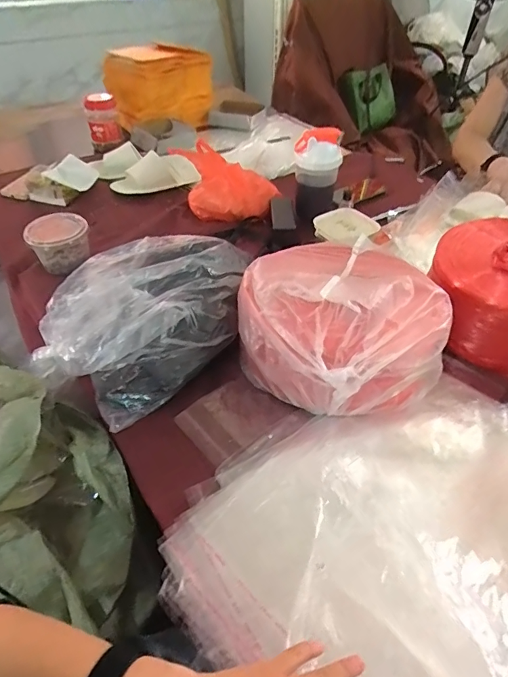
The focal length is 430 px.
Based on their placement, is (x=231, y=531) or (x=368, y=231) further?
(x=368, y=231)

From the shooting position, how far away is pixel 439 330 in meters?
0.540

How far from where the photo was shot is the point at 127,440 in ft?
1.903

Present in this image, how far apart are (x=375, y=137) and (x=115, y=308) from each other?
155.2cm

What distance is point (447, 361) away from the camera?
682mm

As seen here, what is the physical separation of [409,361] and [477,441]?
14.3 cm

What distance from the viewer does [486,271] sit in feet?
2.109

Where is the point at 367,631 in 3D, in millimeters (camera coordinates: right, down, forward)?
(107, 278, 409)

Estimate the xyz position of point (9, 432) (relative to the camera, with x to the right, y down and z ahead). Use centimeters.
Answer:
(-29.6, 11.4, 52.3)

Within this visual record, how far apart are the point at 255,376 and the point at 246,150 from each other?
720mm

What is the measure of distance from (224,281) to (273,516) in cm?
33.3

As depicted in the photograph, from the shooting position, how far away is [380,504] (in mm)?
487

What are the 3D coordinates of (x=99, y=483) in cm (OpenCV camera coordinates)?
(-20.3, 19.0, 56.8)

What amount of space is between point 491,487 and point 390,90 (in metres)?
1.766

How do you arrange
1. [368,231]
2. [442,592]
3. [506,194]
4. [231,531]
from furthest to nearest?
[506,194]
[368,231]
[231,531]
[442,592]

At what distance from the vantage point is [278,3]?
1.719 m

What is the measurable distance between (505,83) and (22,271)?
1160mm

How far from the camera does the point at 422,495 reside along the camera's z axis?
500mm

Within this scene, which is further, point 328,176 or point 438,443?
point 328,176

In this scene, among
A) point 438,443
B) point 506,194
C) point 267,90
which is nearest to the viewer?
point 438,443

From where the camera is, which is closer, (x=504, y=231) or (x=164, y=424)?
(x=164, y=424)

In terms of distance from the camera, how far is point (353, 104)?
5.834 ft

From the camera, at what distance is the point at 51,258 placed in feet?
2.589
